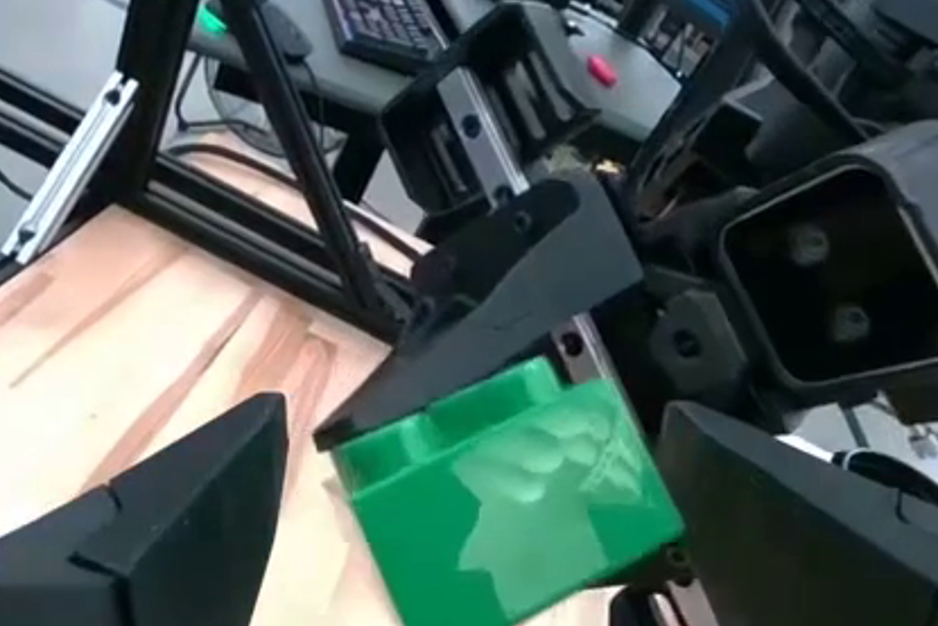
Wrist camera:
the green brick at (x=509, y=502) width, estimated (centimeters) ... 3.1
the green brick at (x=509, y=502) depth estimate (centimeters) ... 7.6
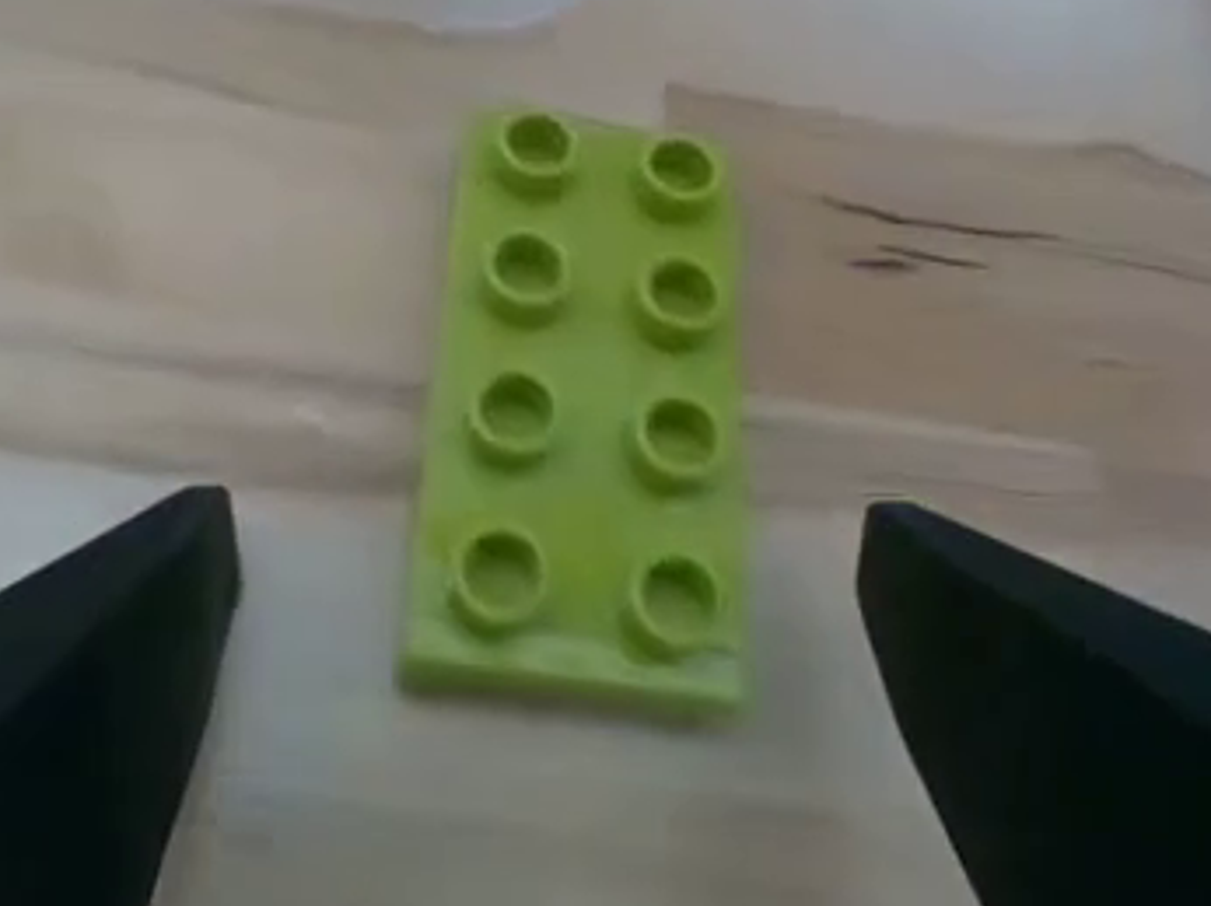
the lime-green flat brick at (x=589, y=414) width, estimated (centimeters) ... 3.1
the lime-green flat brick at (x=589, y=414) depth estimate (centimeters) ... 11.6
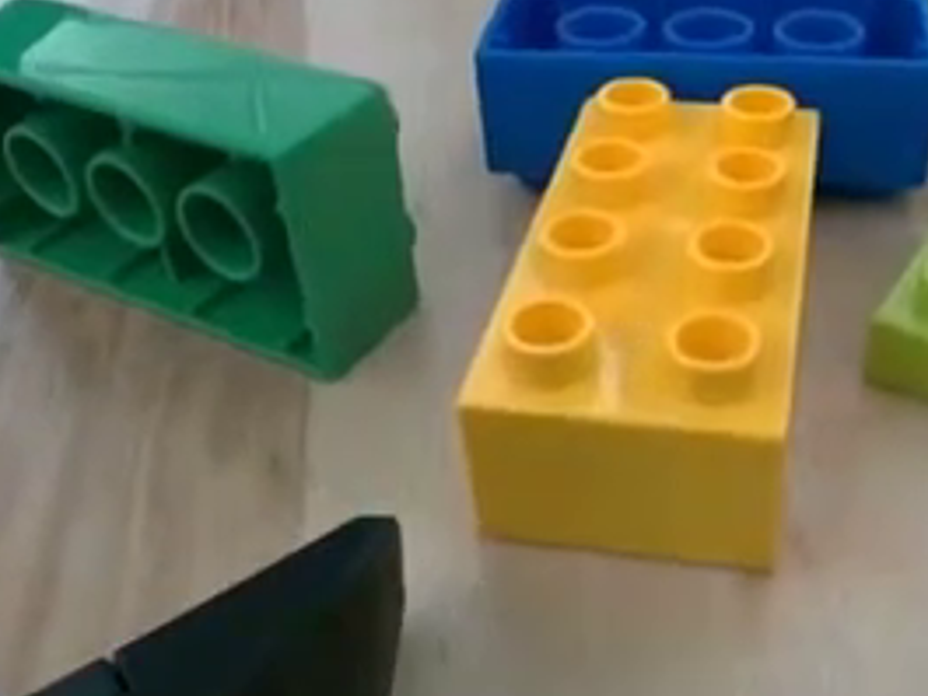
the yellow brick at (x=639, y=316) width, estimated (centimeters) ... 3.0
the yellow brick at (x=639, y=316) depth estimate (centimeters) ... 11.5
